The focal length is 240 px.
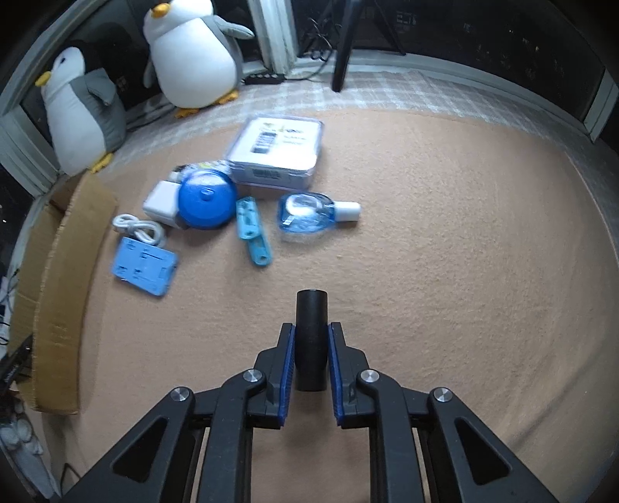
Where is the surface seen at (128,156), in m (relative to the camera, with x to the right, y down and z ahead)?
(-0.288, -0.177, 0.264)

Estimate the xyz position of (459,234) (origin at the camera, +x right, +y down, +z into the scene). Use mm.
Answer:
(112, -25, 154)

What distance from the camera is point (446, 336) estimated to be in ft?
0.42

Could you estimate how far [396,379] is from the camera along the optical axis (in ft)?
0.41

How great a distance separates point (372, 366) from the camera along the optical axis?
0.13m

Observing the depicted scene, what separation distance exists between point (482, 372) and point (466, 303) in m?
0.05

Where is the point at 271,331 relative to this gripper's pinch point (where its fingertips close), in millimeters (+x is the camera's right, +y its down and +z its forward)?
(-26, 2, 15)

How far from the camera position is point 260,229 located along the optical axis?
0.472ft

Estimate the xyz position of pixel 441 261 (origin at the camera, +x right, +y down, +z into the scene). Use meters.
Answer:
(0.090, -0.005, 0.148)

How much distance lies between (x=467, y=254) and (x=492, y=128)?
0.22m

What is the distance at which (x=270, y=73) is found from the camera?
0.933ft

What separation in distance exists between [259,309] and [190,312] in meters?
0.05

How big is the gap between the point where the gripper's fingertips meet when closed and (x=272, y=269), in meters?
0.05

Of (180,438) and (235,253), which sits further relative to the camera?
(235,253)

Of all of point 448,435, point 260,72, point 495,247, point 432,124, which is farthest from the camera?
point 260,72

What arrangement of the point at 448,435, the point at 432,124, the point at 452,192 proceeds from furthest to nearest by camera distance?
the point at 432,124 → the point at 452,192 → the point at 448,435

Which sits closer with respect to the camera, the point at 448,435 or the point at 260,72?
the point at 448,435

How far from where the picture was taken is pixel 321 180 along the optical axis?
0.18m

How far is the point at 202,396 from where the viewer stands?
7.0cm

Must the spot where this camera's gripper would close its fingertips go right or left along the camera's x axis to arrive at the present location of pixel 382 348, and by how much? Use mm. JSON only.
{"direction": "right", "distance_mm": 42}

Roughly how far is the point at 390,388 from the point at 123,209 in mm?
304

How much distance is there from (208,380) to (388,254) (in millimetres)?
147

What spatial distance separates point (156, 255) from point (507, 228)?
0.972 ft

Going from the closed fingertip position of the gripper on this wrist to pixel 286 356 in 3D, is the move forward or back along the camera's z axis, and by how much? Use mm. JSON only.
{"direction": "back", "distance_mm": 37}

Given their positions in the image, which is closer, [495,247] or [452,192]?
[495,247]

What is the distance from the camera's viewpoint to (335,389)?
77mm

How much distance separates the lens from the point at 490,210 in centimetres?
15.9
